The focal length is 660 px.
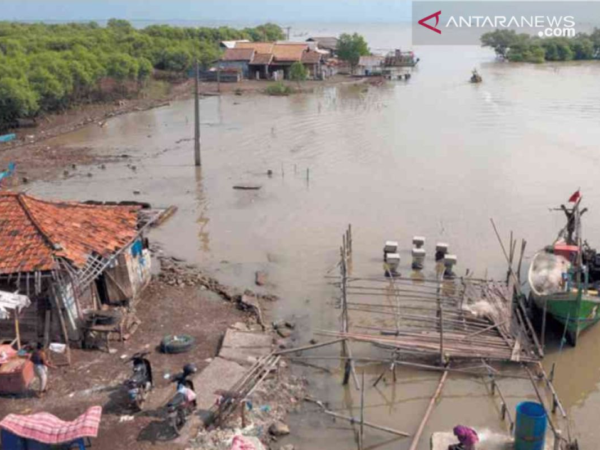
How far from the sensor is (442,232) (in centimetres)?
2118

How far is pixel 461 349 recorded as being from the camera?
12.2 metres

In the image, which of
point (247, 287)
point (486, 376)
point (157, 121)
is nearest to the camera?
point (486, 376)

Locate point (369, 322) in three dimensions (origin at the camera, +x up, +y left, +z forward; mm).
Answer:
(-2227, -1592, 14960)

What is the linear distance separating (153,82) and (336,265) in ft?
134

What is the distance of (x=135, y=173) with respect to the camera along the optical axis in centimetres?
2878

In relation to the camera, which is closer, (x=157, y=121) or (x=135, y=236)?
(x=135, y=236)

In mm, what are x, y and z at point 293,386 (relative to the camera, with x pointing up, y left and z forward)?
(-2959, 113, 12001)

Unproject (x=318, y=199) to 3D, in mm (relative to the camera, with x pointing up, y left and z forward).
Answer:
(970, -704, 24856)

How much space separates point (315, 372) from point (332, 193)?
13.4m

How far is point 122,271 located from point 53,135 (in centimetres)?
2499

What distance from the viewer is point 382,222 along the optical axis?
2223 centimetres

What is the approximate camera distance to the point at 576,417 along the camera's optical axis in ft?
39.1

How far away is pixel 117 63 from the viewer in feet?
149

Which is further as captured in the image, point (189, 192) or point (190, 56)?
point (190, 56)

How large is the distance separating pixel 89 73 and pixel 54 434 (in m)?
36.5

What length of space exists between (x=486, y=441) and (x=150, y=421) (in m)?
5.13

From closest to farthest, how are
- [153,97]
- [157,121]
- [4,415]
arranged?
[4,415] < [157,121] < [153,97]

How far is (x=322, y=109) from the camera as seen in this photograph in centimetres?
4562

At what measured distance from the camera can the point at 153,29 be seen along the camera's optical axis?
76.5 metres

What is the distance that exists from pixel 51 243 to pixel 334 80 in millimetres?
51358

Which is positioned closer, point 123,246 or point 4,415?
point 4,415

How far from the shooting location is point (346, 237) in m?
18.9
